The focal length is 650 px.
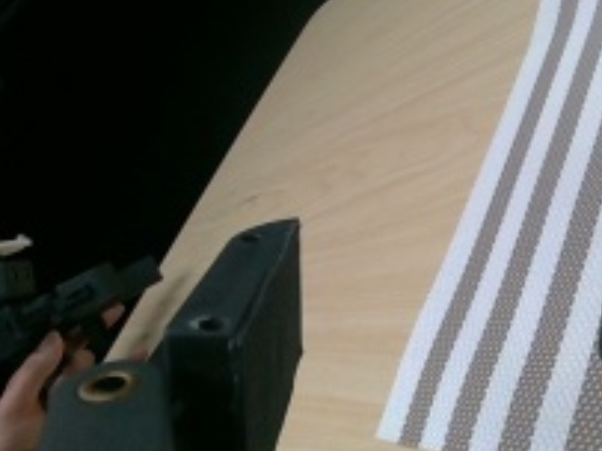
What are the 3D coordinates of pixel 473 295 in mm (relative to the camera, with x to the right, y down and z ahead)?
(61, 24, 221)

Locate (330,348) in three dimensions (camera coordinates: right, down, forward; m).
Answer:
(0.014, 0.055, 0.288)

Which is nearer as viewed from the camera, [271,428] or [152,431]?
[152,431]

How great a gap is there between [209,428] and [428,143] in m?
0.267

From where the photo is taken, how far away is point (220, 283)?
86mm

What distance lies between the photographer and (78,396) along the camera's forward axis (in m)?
0.069

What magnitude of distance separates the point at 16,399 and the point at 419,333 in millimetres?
354

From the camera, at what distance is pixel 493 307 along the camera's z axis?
0.208 meters

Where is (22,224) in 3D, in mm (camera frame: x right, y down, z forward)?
(-491, -3, 1231)

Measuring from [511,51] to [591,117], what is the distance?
0.097 meters

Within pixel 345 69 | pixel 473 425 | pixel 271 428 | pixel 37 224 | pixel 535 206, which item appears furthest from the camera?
pixel 37 224

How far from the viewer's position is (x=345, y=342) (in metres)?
0.279

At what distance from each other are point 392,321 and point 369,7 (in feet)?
1.388

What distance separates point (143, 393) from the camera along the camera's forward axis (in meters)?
0.068

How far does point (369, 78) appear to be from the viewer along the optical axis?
0.473 metres

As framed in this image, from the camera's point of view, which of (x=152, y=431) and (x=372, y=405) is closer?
(x=152, y=431)

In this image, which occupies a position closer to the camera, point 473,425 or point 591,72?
point 473,425

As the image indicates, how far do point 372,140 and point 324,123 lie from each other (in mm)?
117

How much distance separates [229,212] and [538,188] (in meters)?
0.403

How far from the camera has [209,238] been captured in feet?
1.975

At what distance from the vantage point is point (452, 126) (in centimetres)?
31.1

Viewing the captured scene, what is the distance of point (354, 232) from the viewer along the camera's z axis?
0.336 m

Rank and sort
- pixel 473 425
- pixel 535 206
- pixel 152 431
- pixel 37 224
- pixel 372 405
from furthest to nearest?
pixel 37 224
pixel 372 405
pixel 535 206
pixel 473 425
pixel 152 431
